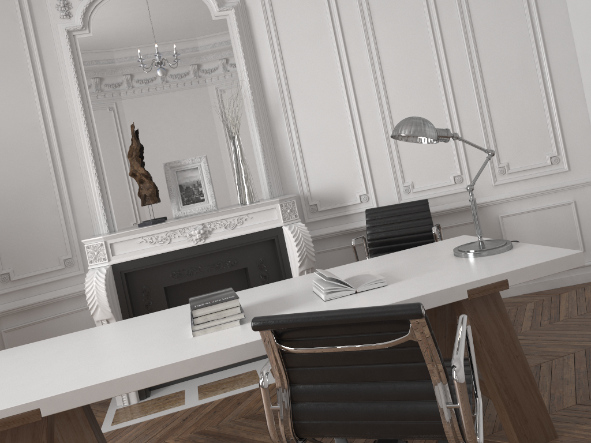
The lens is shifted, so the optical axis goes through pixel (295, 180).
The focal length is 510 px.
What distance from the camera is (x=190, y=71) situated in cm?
396

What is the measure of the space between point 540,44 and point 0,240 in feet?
13.9

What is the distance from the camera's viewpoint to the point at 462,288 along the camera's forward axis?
76.9 inches

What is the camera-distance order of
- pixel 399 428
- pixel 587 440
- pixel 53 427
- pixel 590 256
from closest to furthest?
pixel 399 428 → pixel 53 427 → pixel 587 440 → pixel 590 256

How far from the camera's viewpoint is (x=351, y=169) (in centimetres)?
410

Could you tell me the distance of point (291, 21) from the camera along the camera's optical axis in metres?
4.10

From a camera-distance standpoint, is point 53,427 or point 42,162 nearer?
point 53,427

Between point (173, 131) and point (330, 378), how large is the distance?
9.33ft

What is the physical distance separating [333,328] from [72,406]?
0.93 m

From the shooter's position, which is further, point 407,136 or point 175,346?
point 407,136

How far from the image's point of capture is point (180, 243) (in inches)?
139

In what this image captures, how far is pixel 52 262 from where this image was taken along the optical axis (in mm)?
3668

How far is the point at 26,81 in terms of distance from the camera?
145 inches

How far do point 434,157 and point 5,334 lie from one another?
3379 millimetres

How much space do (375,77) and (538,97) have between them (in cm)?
128

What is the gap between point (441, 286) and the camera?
198 cm

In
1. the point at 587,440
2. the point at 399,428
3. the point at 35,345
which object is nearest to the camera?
the point at 399,428

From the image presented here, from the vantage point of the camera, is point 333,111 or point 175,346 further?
point 333,111

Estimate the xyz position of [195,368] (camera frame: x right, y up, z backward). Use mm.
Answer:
(-339, -642, -1735)

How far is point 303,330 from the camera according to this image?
1.40 meters

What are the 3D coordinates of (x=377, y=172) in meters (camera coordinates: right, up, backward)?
(0.65, 0.06, -4.08)

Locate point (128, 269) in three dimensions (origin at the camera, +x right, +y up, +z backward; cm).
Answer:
(-113, -61, -345)

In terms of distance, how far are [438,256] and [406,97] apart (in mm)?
1860
